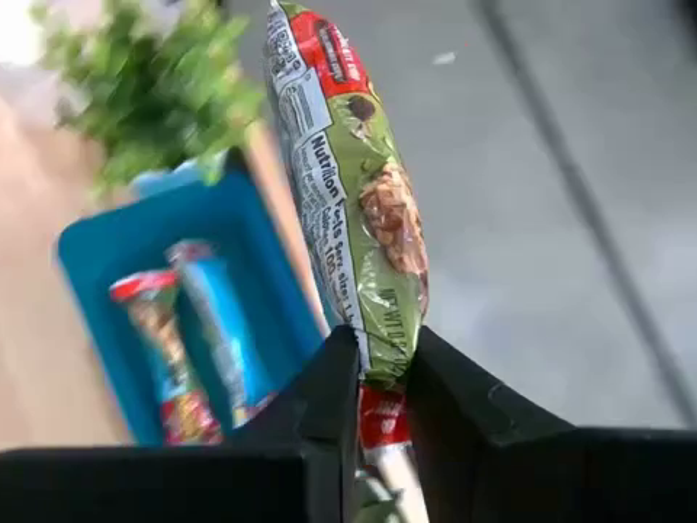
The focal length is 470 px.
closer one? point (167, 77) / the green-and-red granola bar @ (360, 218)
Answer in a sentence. Of point (167, 77) and the green-and-red granola bar @ (360, 218), the lower depth value goes to the green-and-red granola bar @ (360, 218).
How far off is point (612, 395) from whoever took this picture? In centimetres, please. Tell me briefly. Point (612, 395) sits 149.9 cm from the camera.
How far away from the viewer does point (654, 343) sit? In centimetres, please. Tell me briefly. Point (654, 343) appears at a camera distance of 160.5 cm.
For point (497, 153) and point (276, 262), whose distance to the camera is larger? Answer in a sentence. Measured from the camera, the farther of point (497, 153) and point (276, 262) is point (497, 153).
